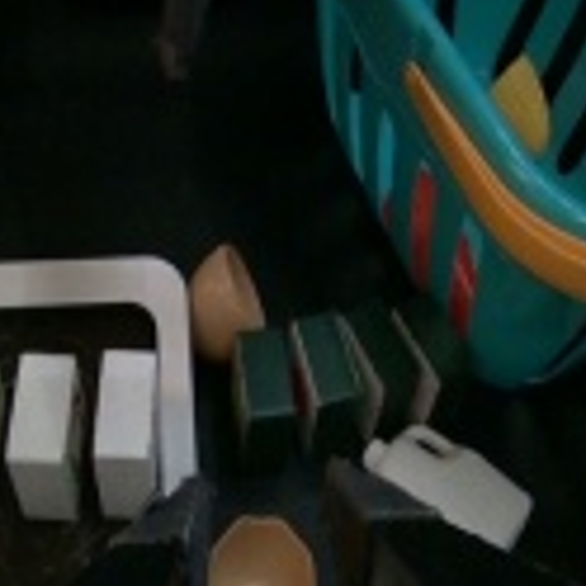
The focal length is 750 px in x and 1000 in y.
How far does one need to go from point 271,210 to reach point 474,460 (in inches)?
6.23

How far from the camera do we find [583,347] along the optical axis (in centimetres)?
34.5

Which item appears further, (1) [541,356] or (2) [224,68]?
(2) [224,68]

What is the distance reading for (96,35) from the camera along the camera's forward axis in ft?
1.586

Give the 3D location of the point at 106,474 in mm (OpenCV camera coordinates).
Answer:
(-70, 51, 270)

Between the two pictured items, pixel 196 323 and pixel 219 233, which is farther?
pixel 219 233

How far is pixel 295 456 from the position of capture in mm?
347

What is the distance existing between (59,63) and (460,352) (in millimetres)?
282

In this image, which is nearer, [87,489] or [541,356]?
[87,489]

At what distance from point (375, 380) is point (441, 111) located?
94mm

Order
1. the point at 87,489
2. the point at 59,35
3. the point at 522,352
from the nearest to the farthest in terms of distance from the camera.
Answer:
1. the point at 87,489
2. the point at 522,352
3. the point at 59,35

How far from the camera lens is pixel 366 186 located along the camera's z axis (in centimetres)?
41.8

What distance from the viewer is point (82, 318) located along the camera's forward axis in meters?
0.335

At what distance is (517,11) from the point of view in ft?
1.540

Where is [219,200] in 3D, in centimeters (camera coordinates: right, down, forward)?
(-4.2, -3.8, 42.3)

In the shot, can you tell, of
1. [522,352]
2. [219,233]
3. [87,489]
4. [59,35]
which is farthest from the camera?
[59,35]

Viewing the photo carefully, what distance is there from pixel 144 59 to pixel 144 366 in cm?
23.6

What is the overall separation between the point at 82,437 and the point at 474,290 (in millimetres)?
174

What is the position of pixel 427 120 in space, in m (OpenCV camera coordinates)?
(0.050, -0.048, 0.293)

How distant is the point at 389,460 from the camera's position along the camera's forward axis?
1.098 feet

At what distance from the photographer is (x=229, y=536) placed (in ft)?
0.975

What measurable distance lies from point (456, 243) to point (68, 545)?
18.9 cm

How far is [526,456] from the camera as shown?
0.366 meters
